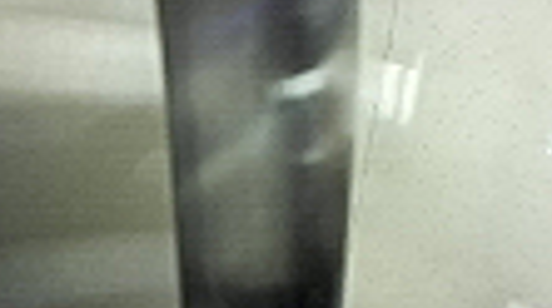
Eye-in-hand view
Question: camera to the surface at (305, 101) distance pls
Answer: 7.5 centimetres.

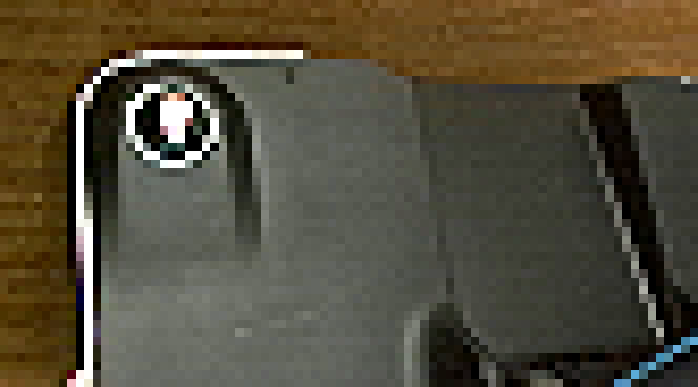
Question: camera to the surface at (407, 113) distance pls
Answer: 55.4 centimetres.

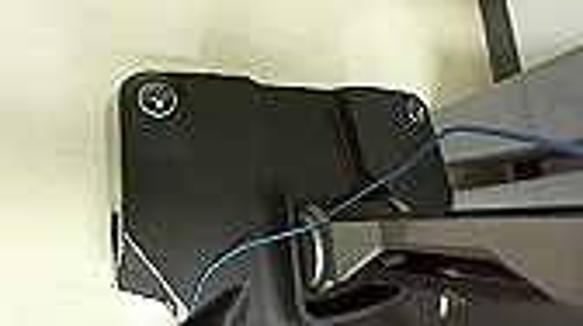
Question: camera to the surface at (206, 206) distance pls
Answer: 45.5 centimetres.

